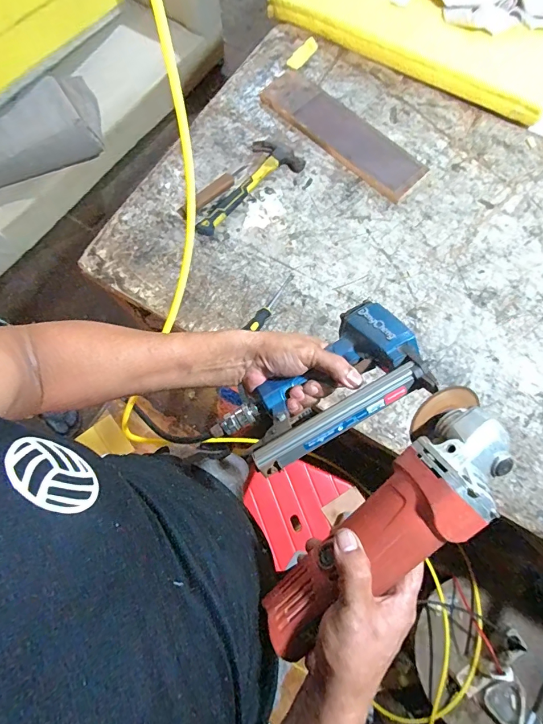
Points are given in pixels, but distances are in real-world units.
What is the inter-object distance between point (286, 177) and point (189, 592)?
2.696 ft

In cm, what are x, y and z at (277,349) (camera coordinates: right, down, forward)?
(0.6, -1.3, 40.1)

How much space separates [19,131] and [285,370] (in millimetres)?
1607

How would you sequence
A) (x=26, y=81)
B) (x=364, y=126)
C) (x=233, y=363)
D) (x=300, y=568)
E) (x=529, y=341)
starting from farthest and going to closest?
(x=26, y=81)
(x=364, y=126)
(x=529, y=341)
(x=233, y=363)
(x=300, y=568)

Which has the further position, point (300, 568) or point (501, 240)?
point (501, 240)

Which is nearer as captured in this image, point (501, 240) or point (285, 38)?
point (501, 240)

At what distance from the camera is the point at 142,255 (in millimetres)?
806

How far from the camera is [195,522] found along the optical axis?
1.084ft

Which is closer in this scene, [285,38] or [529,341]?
[529,341]

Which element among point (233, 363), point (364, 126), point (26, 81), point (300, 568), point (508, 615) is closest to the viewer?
point (300, 568)

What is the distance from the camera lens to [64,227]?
1.616 meters

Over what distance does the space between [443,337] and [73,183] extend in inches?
60.27

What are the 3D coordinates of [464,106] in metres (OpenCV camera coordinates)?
(0.463, -0.614, 0.937)

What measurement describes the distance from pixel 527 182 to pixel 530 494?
2.210 feet

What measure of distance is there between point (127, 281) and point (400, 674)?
1332 millimetres

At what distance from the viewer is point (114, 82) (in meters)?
1.632

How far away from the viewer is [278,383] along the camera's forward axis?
42.0 centimetres

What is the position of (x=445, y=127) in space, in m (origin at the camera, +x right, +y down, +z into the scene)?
(0.409, -0.552, 0.917)

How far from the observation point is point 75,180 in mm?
1560

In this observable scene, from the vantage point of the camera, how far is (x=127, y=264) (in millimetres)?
798

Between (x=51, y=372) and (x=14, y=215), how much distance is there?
1449 mm

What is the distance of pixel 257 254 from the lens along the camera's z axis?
2.675 ft

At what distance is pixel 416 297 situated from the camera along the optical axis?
2.599 ft
